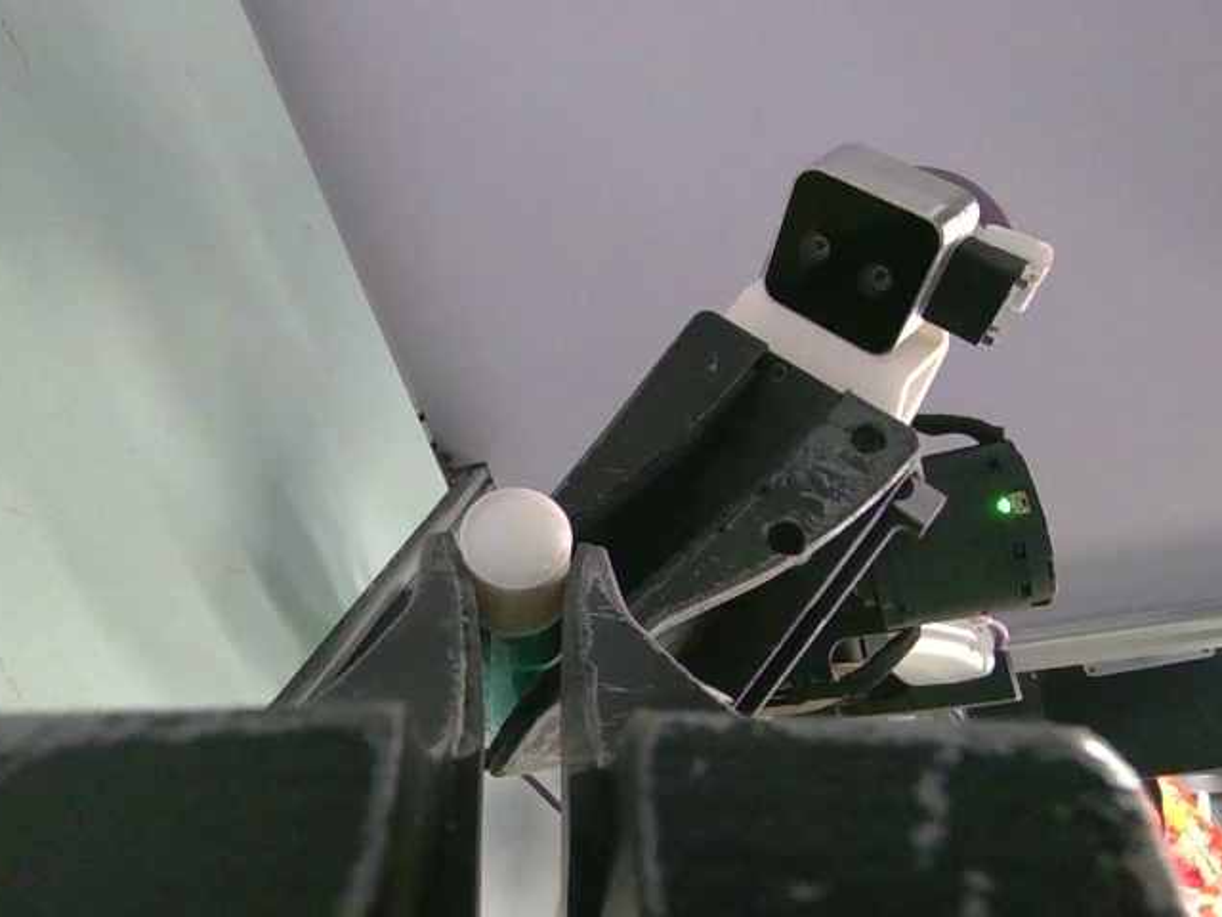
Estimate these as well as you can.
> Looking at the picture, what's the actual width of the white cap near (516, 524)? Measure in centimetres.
1.6 centimetres
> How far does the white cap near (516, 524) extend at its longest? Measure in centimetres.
I'd say 2.3 centimetres.
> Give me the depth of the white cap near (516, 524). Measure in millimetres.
Around 125 millimetres.
